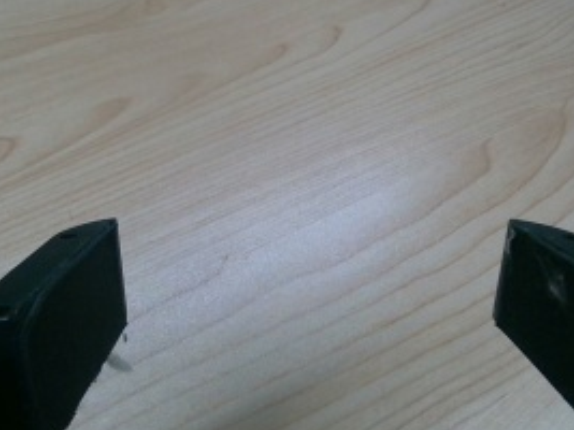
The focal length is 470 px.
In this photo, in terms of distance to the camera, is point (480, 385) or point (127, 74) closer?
point (480, 385)

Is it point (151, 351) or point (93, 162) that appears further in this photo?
point (93, 162)

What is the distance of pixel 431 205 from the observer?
0.629ft

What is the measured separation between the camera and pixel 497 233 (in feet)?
0.618

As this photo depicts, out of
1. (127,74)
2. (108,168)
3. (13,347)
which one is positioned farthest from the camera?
(127,74)

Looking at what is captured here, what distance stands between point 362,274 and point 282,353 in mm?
42

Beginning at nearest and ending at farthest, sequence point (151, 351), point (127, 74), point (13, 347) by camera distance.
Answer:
point (13, 347), point (151, 351), point (127, 74)

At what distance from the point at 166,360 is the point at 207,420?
2.3cm

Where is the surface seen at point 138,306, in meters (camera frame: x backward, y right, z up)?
(-0.157, -0.051, -0.031)

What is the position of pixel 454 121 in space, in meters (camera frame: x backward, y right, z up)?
(-0.219, 0.077, 0.043)

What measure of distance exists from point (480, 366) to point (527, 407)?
0.018 metres

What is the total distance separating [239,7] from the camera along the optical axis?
246 mm

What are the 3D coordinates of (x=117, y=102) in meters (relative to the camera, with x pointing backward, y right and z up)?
(-0.203, -0.076, 0.050)

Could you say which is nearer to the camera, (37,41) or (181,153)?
(181,153)

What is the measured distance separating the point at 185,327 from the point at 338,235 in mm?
67

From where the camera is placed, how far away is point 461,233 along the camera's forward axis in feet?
0.611

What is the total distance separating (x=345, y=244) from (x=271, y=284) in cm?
3.3

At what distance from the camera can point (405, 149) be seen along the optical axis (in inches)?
8.15

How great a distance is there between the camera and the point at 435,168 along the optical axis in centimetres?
20.3

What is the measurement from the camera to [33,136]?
0.621ft

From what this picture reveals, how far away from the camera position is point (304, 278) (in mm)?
169

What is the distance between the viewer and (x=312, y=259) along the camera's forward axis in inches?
6.85
